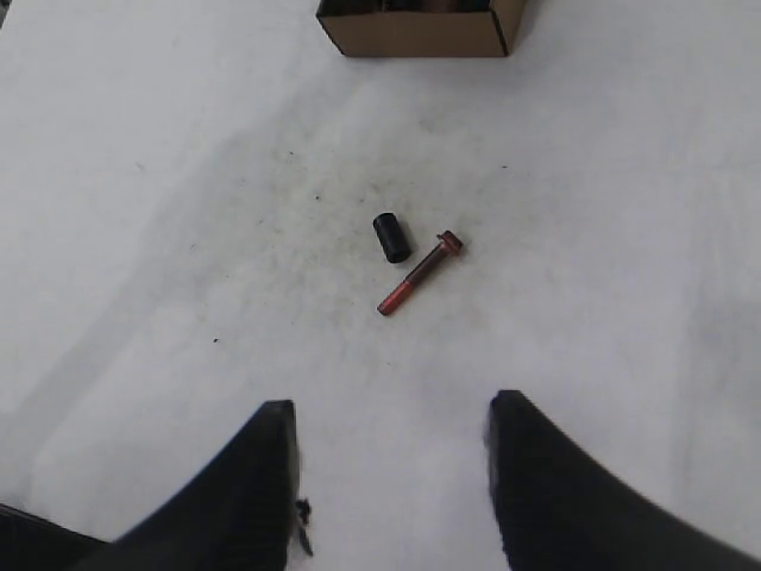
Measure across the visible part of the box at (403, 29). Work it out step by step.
Actual size ≈ 15.7 cm
Edge pixels: (322, 29), (519, 29)
Apparent size = 519 - 322 = 197 px
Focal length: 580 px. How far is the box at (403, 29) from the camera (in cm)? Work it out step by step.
Distance = focal length × actual size / apparent size = 580 × 15.7 / 197 = 46.2 cm
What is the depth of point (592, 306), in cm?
35.8
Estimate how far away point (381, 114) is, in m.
0.47
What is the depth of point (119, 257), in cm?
53.2
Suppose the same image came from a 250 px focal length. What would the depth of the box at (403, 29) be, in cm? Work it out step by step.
Distance = focal length × actual size / apparent size = 250 × 15.7 / 197 = 19.9 cm
